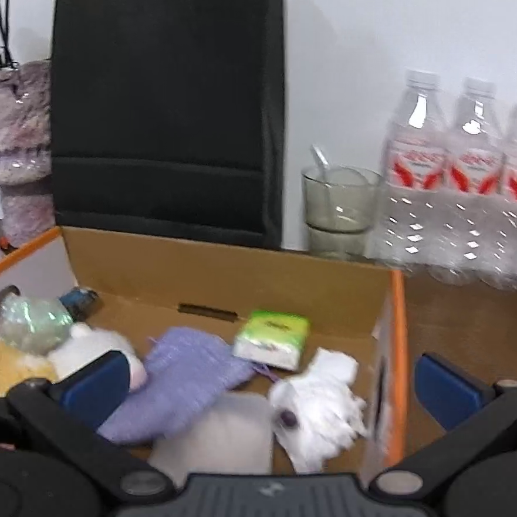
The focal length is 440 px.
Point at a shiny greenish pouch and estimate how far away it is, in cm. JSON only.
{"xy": [34, 316], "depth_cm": 30.2}
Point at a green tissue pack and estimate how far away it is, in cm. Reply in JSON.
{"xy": [272, 337], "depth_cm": 32.7}
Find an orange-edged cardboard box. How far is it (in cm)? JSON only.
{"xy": [231, 266], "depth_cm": 38.4}
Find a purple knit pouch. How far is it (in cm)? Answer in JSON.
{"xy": [184, 375], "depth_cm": 27.9}
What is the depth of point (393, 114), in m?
0.466
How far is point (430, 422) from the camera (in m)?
0.289
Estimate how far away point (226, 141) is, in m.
0.401
